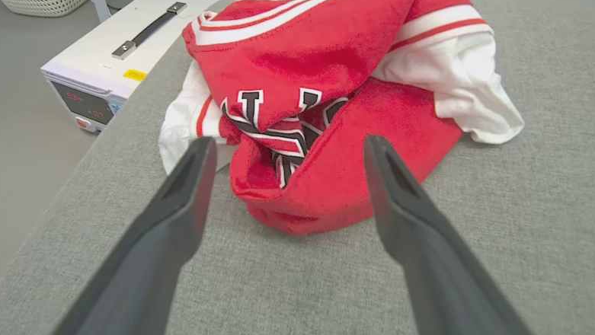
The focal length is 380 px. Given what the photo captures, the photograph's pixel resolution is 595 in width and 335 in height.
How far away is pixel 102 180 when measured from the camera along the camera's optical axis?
25.6 centimetres

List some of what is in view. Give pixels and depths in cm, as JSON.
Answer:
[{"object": "garment", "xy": [321, 90], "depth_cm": 20.0}]

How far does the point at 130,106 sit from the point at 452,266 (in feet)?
0.989

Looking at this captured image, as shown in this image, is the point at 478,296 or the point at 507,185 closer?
the point at 478,296

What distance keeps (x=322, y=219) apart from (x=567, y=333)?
0.118 meters

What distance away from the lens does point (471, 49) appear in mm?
217

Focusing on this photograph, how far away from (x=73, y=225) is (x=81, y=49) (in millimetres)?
572

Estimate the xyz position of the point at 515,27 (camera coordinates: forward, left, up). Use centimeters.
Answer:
(30.7, -18.2, 11.7)

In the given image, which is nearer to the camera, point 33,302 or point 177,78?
point 33,302

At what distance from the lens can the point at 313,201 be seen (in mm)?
176

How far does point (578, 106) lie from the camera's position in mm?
247

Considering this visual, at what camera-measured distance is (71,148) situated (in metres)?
0.781

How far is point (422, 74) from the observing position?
22.0 centimetres

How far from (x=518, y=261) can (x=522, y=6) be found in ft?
0.836

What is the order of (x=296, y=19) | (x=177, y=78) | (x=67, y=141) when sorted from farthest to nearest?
(x=67, y=141), (x=177, y=78), (x=296, y=19)

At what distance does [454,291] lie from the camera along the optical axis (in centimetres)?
6.7

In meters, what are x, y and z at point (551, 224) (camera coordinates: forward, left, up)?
(0.202, -0.131, -0.029)

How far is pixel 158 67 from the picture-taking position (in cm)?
34.2
